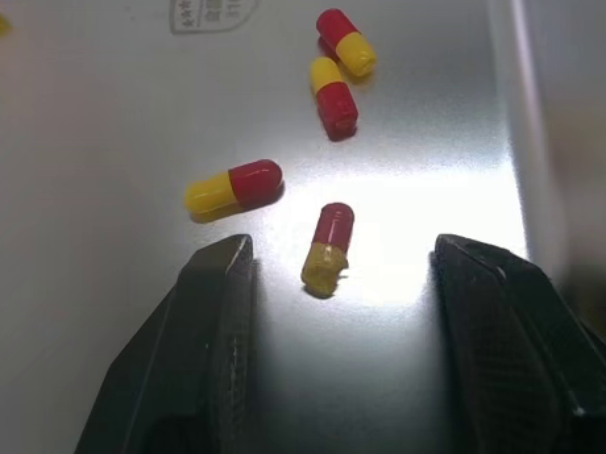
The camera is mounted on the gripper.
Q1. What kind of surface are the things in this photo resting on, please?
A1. A shiny, silvery-grey surface

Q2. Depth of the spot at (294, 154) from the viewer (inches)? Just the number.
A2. 4.7

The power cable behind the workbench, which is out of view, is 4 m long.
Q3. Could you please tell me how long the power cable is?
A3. 4 m long

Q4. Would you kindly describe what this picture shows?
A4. Several red and yellow capsules lie on a shiny grey surface, with one of them between the two dark fingers of a gripper.

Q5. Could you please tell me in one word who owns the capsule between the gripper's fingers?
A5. Unknown

